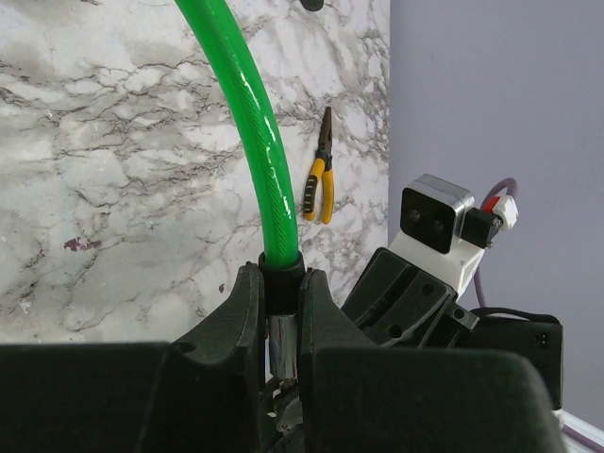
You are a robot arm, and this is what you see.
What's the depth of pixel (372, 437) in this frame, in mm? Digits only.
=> 29
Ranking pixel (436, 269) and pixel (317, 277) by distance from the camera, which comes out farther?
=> pixel (436, 269)
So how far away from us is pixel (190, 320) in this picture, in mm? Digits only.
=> 347
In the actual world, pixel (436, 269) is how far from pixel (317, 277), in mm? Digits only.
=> 146
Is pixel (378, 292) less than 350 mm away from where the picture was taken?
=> Yes.
